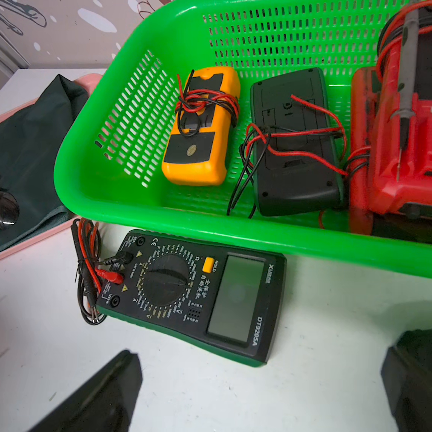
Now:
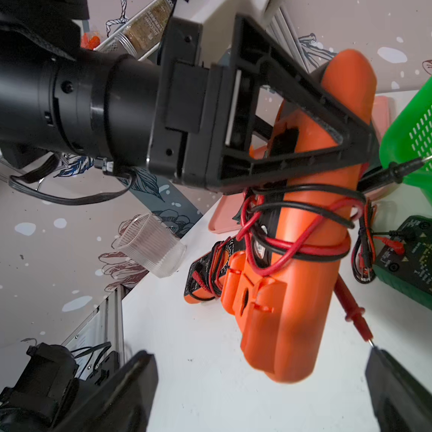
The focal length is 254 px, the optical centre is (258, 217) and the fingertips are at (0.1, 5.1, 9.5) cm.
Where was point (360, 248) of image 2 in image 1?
[85, 285]
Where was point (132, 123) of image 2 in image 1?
out of view
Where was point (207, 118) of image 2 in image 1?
out of view
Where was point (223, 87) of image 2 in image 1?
out of view
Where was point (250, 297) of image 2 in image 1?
out of view
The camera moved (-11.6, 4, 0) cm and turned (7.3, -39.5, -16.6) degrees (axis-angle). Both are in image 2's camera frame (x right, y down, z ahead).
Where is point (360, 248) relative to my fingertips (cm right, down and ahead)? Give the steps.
In image 1: (85, 285)
Lens distortion: small
Without the rotation = (85, 285) rotated by (-7.3, 39.5, 16.6) degrees = (264, 284)
Shift in x = 264 - 360 = -96 px
Pixels from centre = 264 - 258 = 6 px
Depth = (focal length · move right - pixels from centre · move ahead) / shift = (254 · (-11.6) - 6 · 0) / (-96) = (-2946.4 - 0) / (-96) = -2946.4 / (-96) = 30.7 cm
Right of the camera ≈ 12.3 cm
Down from the camera ≈ 3.4 cm
Offset = (right, down, depth) - fingertips = (12.3, 3.4, 30.7) - (0.1, 5.1, 9.5) = (12.2, -1.7, 21.2) cm
Between the fingers? no
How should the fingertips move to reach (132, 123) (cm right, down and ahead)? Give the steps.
In image 1: out of view, so can't triangulate
Depth by eye ≈ 11.8 cm
Right of the camera ≈ -5.9 cm
Down from the camera ≈ -4.1 cm
Offset = (right, down, depth) - fingertips = (-5.9, -4.1, 11.8) - (0.1, 5.1, 9.5) = (-6.0, -9.2, 2.3) cm
Between the fingers? no
